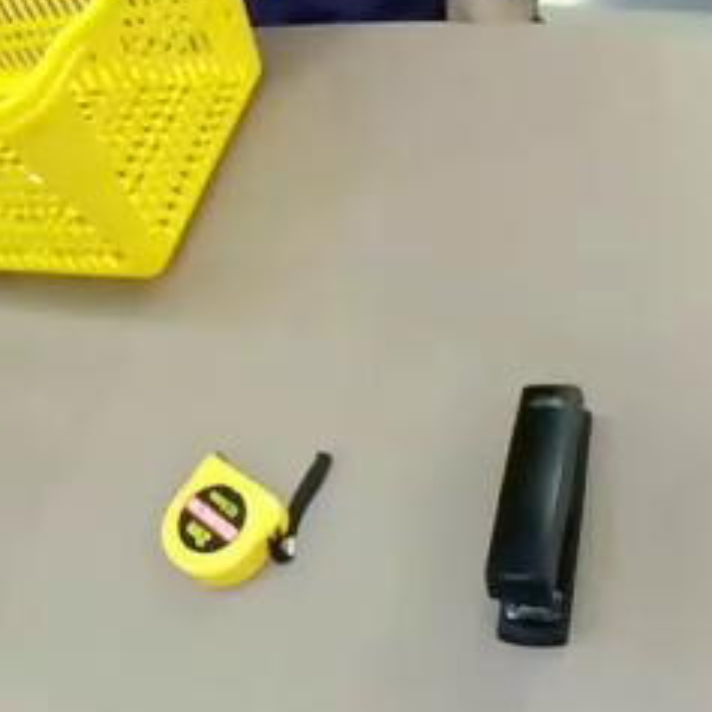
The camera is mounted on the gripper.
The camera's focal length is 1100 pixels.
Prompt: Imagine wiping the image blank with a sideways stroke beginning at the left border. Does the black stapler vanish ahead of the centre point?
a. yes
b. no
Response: b

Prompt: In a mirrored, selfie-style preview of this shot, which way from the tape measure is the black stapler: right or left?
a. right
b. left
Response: b

